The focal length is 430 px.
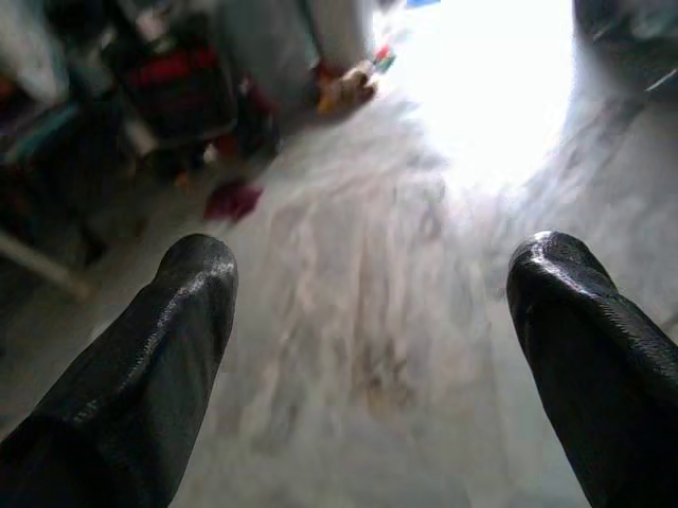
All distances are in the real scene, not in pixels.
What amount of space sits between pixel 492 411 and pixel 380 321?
0.303 metres

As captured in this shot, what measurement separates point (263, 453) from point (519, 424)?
1.644 feet

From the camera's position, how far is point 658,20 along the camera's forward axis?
1203 mm

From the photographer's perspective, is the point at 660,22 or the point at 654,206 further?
the point at 660,22

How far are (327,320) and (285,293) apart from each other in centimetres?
15.6

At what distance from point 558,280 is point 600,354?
0.017 meters

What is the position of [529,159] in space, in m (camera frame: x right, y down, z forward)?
(0.524, -0.272, 1.237)

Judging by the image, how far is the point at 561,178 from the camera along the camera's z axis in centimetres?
115.6

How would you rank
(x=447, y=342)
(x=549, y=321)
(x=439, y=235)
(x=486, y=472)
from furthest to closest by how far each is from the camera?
1. (x=439, y=235)
2. (x=447, y=342)
3. (x=486, y=472)
4. (x=549, y=321)

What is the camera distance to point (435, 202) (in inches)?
47.89

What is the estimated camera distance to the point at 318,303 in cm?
108.5

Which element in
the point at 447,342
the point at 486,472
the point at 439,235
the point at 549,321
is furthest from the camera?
the point at 439,235

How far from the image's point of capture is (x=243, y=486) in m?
0.850

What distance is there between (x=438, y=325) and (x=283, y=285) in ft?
1.394

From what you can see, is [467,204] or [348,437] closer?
[348,437]

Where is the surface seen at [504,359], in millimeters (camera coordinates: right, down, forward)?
(321, 210, 874)

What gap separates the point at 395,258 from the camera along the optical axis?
111.6cm

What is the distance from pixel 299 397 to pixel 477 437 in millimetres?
368

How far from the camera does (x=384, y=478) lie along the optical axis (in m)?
0.804

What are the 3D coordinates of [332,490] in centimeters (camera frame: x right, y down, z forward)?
(-2.4, 44.1, 81.1)

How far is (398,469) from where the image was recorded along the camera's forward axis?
807 mm

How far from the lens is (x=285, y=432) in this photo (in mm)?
895
